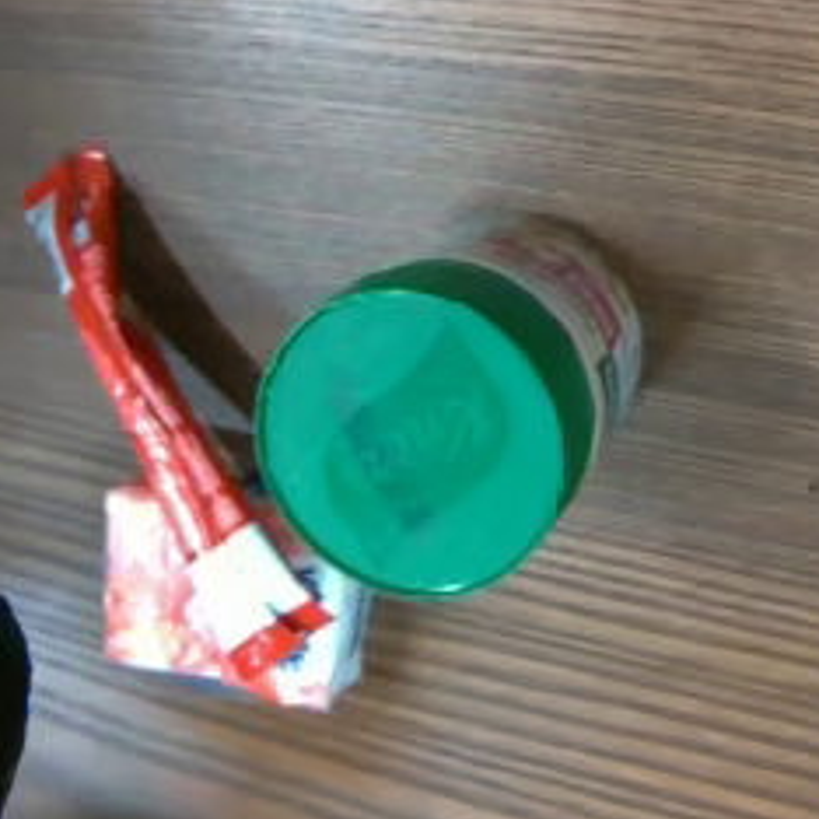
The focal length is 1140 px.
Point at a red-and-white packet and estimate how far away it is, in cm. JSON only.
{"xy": [253, 607], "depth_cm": 29.6}
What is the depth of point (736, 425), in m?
0.30
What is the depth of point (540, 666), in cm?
32.6
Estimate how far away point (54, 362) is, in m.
0.34
